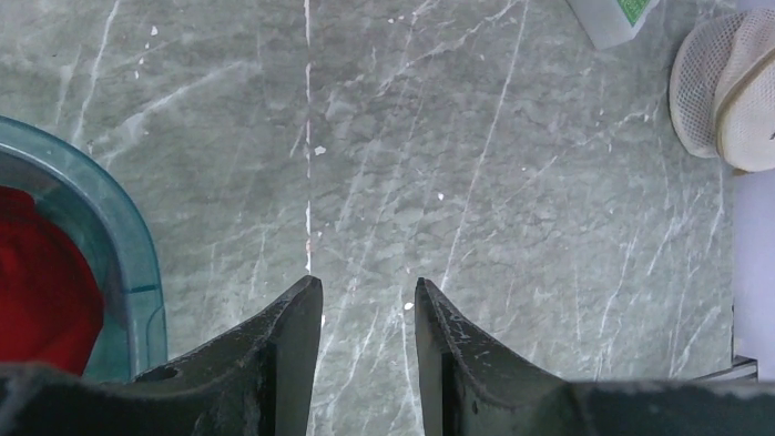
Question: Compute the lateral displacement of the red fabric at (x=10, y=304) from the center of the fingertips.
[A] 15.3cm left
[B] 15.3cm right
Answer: [A]

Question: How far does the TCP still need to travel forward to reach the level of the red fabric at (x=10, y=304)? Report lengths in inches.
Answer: 0.7in

